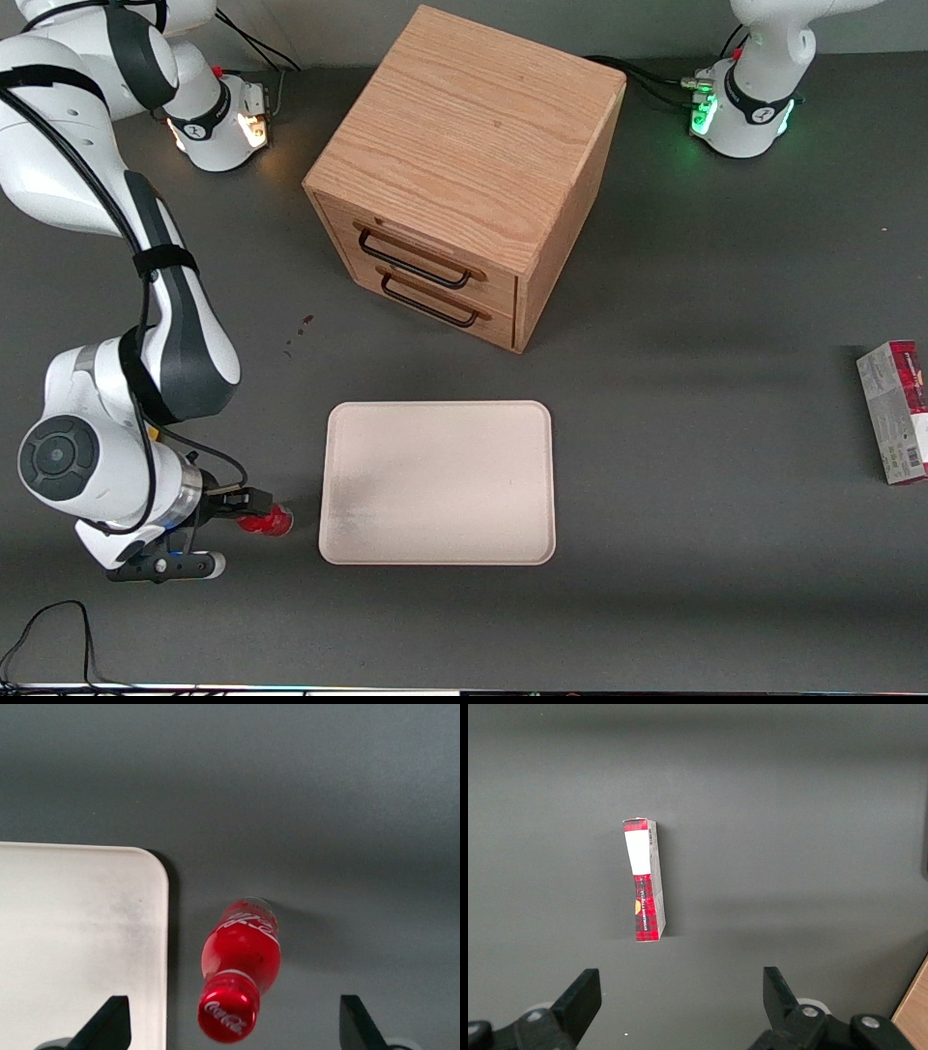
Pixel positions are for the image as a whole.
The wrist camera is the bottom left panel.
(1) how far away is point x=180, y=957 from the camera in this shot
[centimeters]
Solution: 34.6
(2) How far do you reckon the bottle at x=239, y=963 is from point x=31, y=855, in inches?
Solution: 10.1
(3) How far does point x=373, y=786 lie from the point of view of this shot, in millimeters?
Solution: 318
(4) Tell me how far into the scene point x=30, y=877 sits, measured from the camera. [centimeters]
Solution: 35.0
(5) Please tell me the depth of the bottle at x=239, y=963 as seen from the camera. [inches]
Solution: 7.6
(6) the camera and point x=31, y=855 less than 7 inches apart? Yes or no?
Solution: No.
